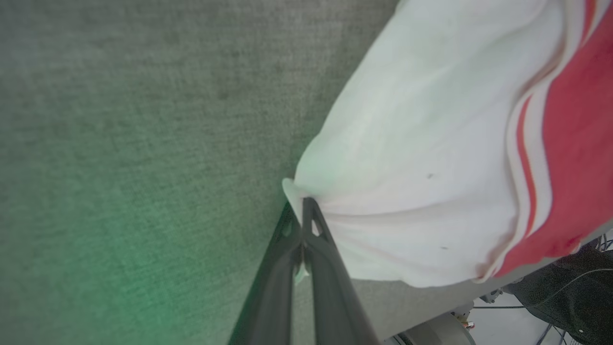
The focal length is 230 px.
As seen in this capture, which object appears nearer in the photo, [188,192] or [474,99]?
[188,192]

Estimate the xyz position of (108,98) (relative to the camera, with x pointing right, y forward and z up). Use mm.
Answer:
(-49, 55, 21)

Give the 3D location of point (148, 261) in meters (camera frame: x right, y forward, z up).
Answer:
(-0.051, 0.074, -0.025)

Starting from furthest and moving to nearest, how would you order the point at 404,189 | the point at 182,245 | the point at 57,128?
the point at 404,189
the point at 182,245
the point at 57,128

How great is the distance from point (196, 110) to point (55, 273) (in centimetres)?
6.5

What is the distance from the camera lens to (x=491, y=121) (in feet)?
0.34

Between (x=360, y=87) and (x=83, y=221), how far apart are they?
91 mm

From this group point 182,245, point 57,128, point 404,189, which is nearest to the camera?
point 57,128

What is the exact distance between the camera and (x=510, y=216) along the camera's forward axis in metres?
0.14

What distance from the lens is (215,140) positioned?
0.07m

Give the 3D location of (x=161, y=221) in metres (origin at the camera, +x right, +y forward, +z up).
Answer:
(-0.044, 0.070, -0.012)

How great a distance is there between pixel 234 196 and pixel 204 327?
60 millimetres

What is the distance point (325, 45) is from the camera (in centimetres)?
6.7

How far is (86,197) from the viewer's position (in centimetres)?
6.1

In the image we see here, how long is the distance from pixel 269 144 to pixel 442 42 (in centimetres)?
6.9

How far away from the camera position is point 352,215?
0.326 feet

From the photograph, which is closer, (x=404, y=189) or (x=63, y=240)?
(x=63, y=240)

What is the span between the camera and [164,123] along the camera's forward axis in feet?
0.20

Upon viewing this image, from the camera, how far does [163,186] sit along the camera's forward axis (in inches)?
2.63

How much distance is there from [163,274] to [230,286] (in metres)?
0.02

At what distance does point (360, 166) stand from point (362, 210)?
2.1cm

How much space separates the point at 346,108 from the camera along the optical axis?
0.253 feet

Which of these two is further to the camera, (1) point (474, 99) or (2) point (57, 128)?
(1) point (474, 99)
